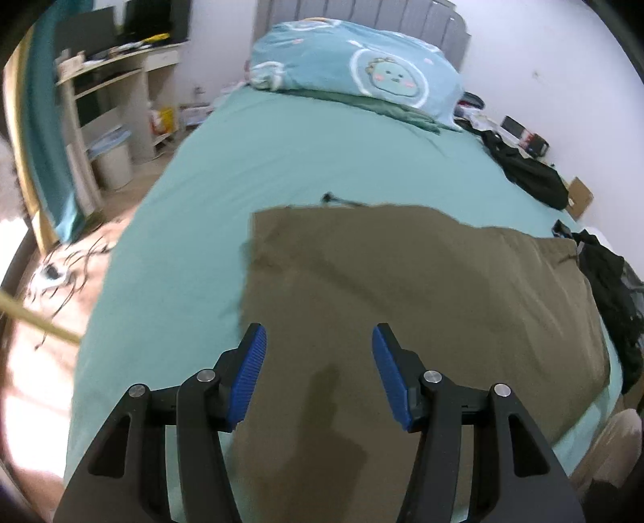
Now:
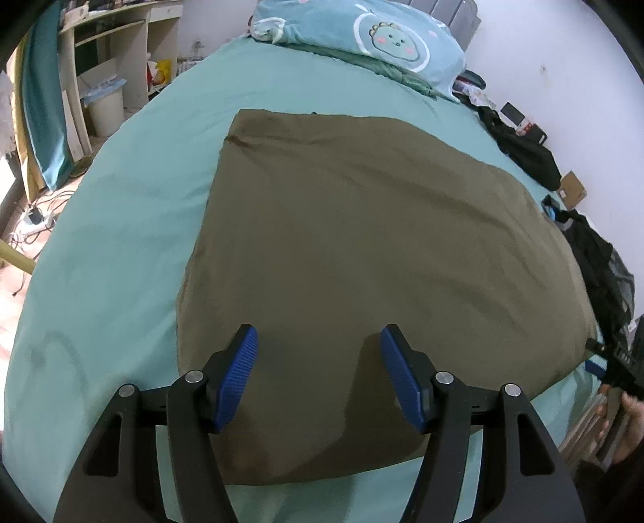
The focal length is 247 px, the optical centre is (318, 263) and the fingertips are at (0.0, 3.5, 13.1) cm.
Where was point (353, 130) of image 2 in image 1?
[368, 220]
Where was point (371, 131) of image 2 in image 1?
[385, 220]
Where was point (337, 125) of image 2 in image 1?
[353, 216]
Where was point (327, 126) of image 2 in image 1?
[342, 217]
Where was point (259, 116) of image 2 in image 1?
[278, 213]
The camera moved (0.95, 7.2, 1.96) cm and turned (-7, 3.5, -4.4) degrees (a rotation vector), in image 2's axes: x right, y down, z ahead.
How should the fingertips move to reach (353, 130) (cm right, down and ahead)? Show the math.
Same point in image 1: (368, 220)
Lens distortion: too large to triangulate
Depth by eye ≈ 25.0 cm
Right of the camera ≈ 3.9 cm
Down from the camera ≈ -15.1 cm
From the fingertips = (right, down, depth) - fingertips = (3.9, -15.1, 25.0) - (0.0, 3.5, 13.1) = (3.9, -18.6, 11.9) cm
Between the fingers? no
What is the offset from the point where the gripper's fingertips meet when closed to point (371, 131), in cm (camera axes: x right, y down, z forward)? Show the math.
Same point in image 1: (385, 220)
Lens distortion: too large to triangulate
Depth by eye ≈ 25.7 cm
Right of the camera ≈ 6.3 cm
Down from the camera ≈ -15.6 cm
From the fingertips = (right, down, depth) - fingertips = (6.3, -15.6, 25.7) - (0.0, 3.5, 13.1) = (6.3, -19.1, 12.6) cm
Between the fingers? no
